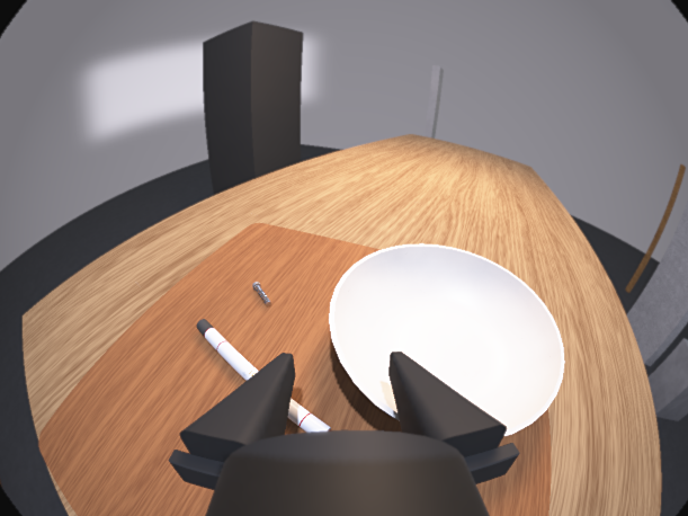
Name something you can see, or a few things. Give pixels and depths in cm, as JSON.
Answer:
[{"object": "bowl", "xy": [448, 329], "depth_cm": 19.1}, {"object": "pen", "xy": [248, 371], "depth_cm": 14.7}, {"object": "bolt", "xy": [260, 293], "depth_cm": 21.5}]

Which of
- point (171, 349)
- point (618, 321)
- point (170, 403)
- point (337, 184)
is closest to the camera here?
point (170, 403)

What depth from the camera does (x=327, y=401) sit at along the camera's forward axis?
0.145m

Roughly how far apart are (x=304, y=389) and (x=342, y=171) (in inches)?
18.84

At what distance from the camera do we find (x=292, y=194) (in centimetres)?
42.1

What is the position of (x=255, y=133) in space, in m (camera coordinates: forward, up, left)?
(1.057, 0.579, 0.415)

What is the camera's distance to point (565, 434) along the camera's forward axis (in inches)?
4.13

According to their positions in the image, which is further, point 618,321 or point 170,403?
point 618,321

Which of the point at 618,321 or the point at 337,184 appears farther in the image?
the point at 337,184

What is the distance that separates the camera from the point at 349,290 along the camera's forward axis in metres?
0.184

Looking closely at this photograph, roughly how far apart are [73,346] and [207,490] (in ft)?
0.636

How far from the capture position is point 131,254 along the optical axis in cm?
26.1

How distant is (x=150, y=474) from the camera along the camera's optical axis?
0.082 metres

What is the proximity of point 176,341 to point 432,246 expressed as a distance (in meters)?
0.235

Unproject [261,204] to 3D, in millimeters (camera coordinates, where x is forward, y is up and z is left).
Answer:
(384, 84, 129)

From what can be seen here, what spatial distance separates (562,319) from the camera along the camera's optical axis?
20.0 cm

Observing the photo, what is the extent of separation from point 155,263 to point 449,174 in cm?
65.5

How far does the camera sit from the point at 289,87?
110.9cm
